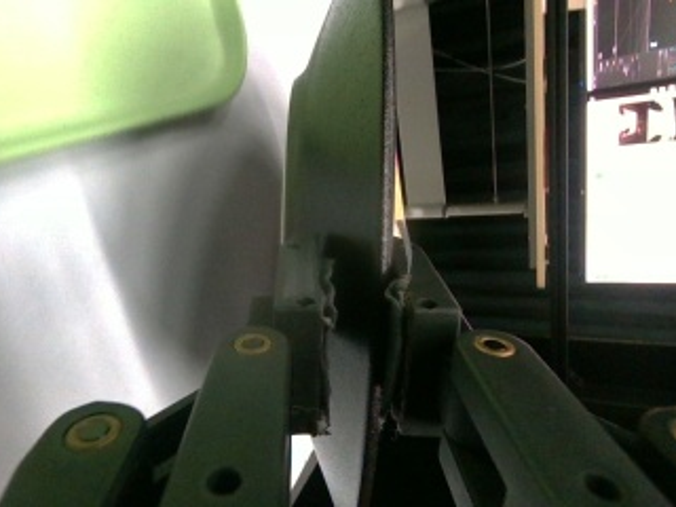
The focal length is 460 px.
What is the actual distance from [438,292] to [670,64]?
5.476 ft

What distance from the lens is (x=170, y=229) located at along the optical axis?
0.196m

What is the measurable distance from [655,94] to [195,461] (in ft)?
5.629

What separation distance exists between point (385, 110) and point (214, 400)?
61 mm

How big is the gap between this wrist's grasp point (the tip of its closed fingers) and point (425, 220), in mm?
1807

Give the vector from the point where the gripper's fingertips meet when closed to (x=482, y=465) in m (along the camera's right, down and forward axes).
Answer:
(0.022, 0.025, -0.042)

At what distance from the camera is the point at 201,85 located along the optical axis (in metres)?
0.208

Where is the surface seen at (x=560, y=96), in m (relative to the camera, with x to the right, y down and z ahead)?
(0.497, -0.353, 1.067)

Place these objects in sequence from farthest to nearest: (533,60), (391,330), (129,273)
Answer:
(533,60) > (129,273) > (391,330)

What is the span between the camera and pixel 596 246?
157.3cm

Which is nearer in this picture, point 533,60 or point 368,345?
point 368,345

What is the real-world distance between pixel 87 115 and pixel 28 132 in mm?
23

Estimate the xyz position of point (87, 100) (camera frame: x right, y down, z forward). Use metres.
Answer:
(-0.090, -0.055, 0.157)

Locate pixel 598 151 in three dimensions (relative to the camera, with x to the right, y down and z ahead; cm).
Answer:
(81.0, -32.0, 149.5)

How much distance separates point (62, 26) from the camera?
0.148 m

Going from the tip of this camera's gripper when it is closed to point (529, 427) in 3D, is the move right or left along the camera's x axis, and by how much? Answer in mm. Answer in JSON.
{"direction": "right", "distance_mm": 24}

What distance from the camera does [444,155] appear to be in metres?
1.807

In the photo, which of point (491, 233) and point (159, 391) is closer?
point (159, 391)

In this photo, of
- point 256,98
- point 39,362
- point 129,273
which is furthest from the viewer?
point 256,98

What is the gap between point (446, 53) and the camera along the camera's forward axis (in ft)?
5.571

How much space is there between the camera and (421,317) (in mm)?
80

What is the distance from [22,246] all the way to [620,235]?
1.726 m

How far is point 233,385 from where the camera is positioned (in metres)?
0.063

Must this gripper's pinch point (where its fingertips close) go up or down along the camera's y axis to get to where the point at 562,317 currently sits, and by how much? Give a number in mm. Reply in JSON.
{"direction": "down", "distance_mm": 161}

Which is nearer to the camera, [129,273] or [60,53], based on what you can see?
[60,53]

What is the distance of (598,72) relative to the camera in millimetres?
1430

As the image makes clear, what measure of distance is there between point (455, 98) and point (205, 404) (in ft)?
6.011
